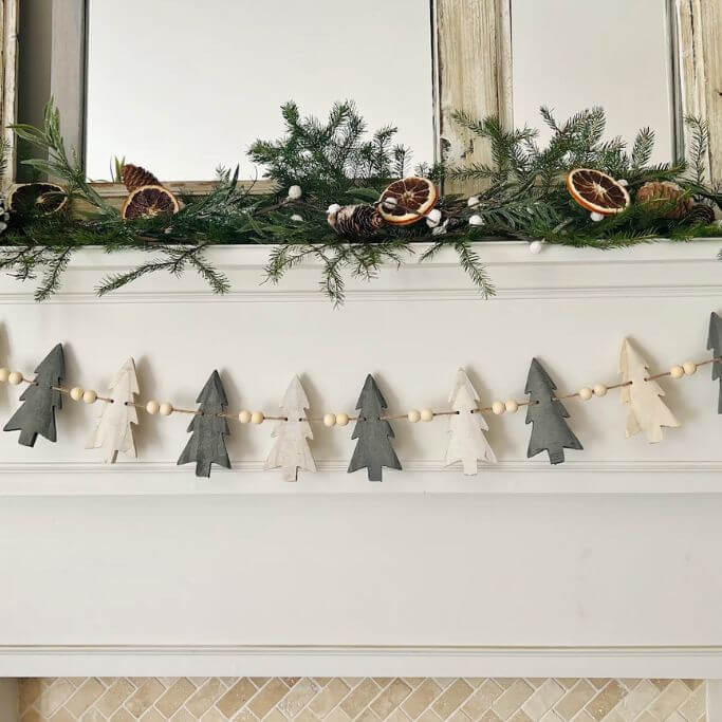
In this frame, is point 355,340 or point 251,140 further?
point 251,140

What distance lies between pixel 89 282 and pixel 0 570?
0.47 metres

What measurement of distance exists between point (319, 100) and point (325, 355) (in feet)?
1.43

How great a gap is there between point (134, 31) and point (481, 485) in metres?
0.91

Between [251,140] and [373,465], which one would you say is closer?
[373,465]

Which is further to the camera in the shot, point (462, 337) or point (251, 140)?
point (251, 140)

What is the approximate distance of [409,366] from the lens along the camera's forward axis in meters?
0.80

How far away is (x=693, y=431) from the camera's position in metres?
0.80

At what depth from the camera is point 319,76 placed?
945mm

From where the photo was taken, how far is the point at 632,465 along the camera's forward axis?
80 cm

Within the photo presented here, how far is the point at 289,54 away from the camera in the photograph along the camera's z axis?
3.12 ft

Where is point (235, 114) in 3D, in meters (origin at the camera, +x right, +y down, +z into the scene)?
(-0.21, -0.40, 0.95)

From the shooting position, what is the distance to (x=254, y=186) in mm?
936

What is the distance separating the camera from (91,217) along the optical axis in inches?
32.4

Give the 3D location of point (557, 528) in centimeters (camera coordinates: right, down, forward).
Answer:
(29, 25, 87)

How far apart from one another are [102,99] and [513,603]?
1.03 m

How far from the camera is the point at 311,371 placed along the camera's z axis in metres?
0.81

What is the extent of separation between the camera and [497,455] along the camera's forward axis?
2.63 feet

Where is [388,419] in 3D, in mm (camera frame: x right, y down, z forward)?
(38, 79, 794)

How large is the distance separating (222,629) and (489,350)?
585 mm

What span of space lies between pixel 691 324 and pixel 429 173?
42 cm
